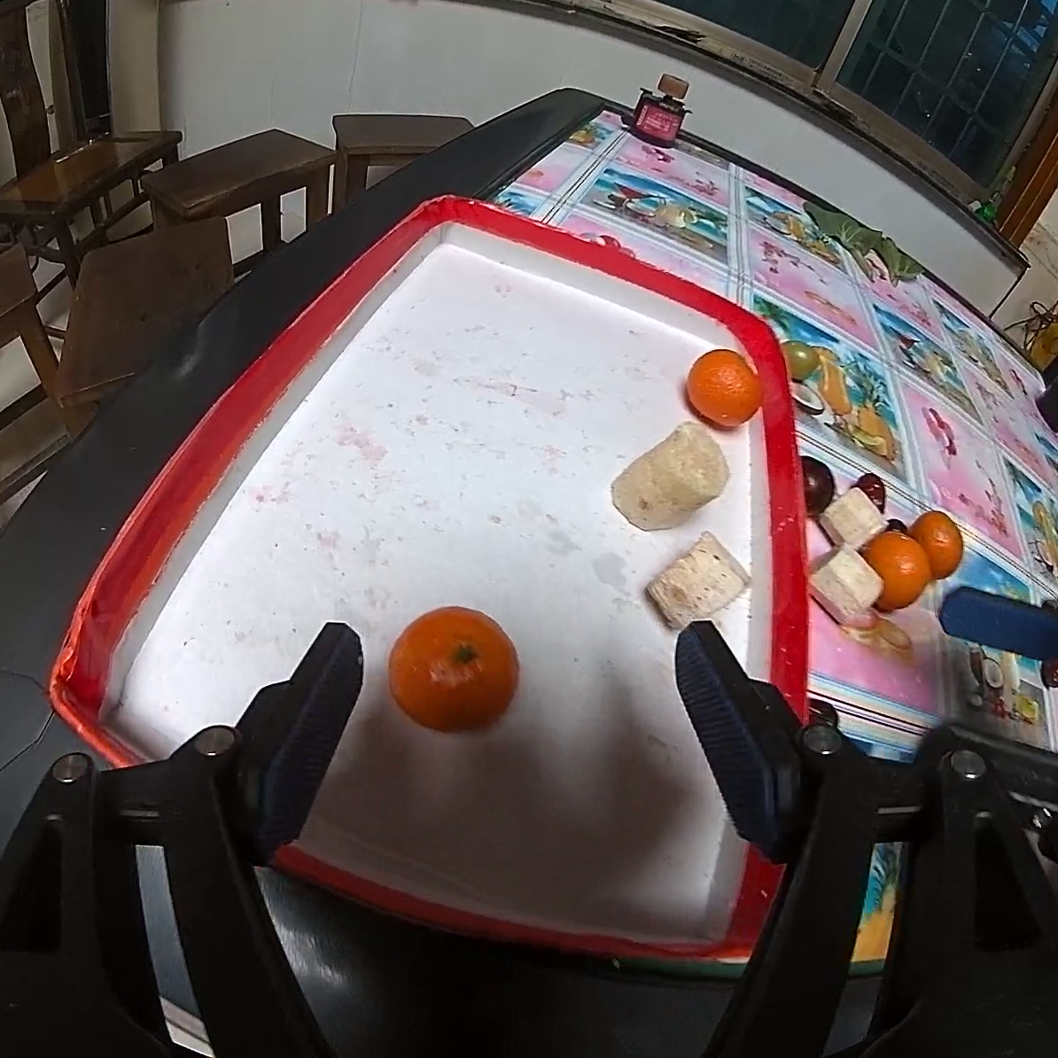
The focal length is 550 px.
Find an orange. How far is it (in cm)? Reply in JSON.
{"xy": [454, 667], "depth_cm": 12.9}
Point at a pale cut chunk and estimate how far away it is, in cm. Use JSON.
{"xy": [680, 476], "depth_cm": 17.8}
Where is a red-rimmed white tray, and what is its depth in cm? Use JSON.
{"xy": [429, 444], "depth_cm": 20.4}
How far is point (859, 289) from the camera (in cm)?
44.9
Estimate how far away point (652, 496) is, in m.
0.189
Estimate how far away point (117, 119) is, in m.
1.032
